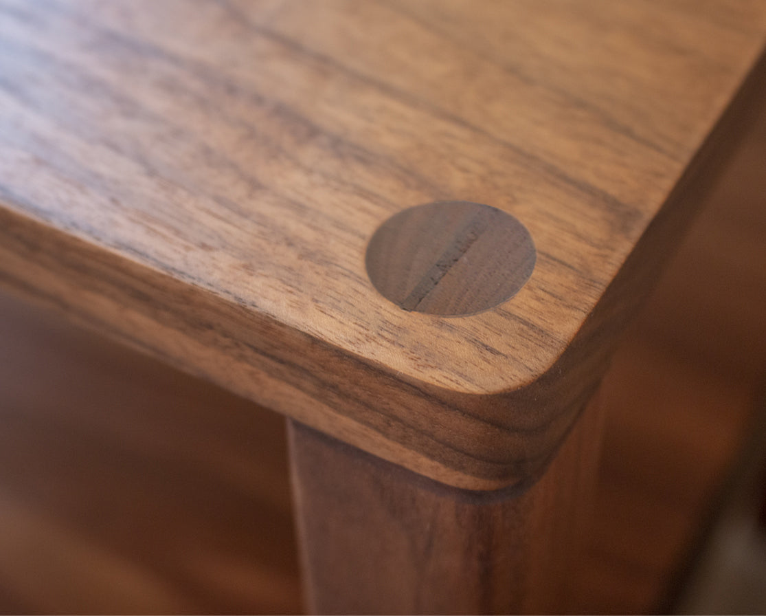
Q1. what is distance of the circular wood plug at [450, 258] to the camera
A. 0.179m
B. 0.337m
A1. A

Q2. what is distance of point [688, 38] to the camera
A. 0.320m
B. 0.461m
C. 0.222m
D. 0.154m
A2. C

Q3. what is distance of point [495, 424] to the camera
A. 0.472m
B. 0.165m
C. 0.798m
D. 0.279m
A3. B

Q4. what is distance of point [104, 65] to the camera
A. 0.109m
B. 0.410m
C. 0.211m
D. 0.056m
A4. C

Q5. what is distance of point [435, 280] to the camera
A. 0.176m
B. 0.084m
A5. A

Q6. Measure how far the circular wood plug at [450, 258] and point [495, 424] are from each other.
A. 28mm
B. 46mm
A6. A

